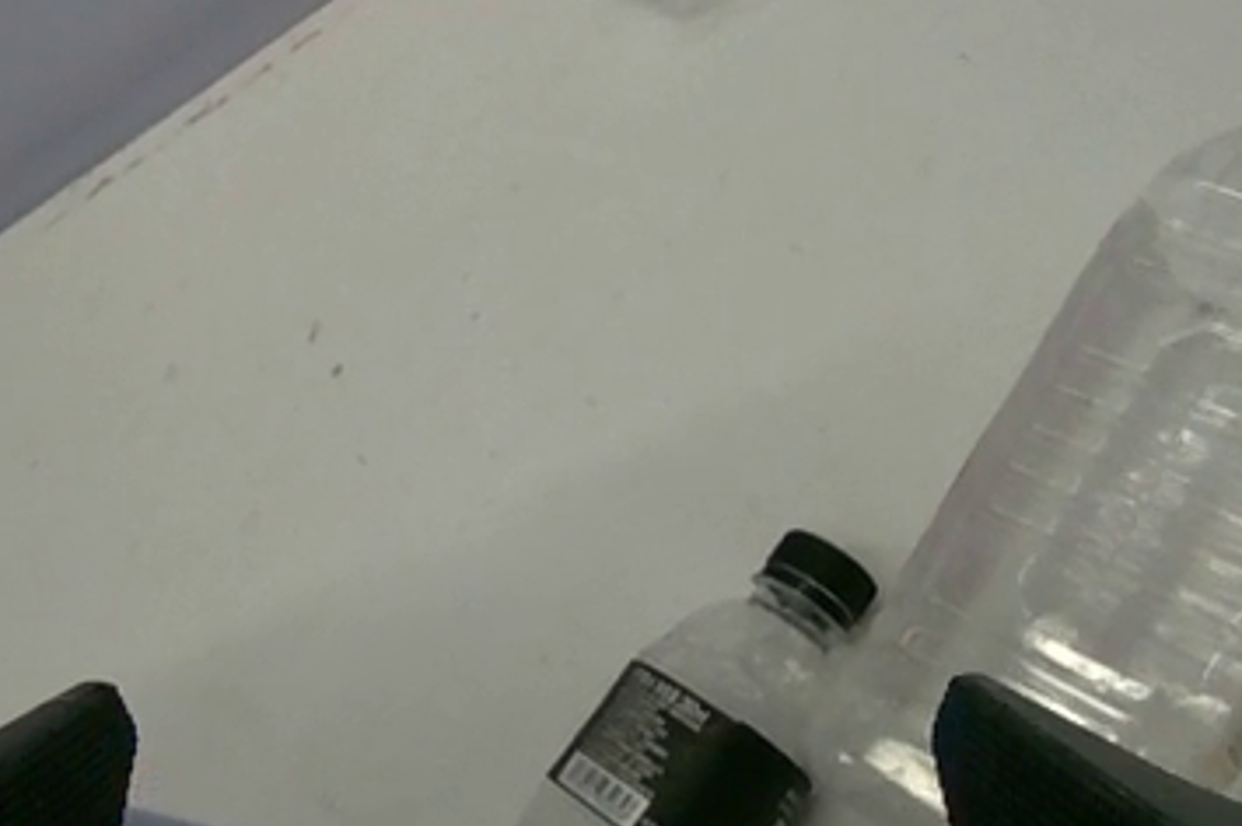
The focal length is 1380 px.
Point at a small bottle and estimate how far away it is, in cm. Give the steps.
Position in the image: (676, 789)
Edges: (616, 683), (795, 817)
Span in pixels = sqrt((795 - 616)**2 + (817 - 683)**2) = 224 px
Actual span ~ 6.1 cm
Depth = focal length * actual span / span in pixels = 1380 * 6.1 / 224 = 37.6 cm
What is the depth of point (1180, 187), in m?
0.320
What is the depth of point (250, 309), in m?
0.624
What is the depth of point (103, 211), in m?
0.720
